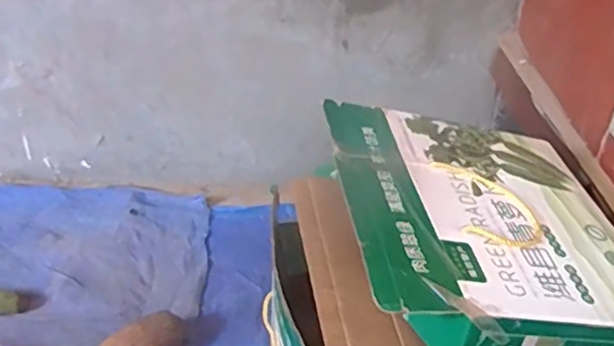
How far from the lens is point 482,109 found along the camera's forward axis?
1.400 m

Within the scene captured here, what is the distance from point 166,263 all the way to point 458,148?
68.0 centimetres

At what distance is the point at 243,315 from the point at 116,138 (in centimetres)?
49.6

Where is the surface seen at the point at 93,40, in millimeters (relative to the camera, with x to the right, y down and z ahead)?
(-423, -264, 1292)

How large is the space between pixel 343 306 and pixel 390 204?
126mm

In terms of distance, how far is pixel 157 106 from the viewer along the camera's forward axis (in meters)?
1.381

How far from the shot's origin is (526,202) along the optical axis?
0.766 m

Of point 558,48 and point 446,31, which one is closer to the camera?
point 558,48

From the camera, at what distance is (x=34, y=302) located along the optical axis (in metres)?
1.147

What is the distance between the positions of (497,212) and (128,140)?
91.4 centimetres

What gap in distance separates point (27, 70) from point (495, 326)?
42.90 inches

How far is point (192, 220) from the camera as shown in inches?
53.90

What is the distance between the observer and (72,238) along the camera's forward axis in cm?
129.6

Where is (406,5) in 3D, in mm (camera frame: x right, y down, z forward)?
(198, -333, 1285)

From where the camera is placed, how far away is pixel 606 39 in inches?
37.85

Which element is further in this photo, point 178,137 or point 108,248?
point 178,137

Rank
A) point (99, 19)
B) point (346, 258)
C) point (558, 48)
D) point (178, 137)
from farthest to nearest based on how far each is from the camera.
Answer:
1. point (178, 137)
2. point (99, 19)
3. point (558, 48)
4. point (346, 258)

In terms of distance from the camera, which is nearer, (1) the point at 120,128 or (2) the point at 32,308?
(2) the point at 32,308

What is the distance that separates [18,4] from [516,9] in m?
0.972

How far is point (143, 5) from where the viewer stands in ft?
4.144

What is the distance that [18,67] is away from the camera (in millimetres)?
1309

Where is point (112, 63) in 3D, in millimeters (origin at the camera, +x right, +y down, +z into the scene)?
(-395, -222, 1320)

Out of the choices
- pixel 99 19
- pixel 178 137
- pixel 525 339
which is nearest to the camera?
pixel 525 339
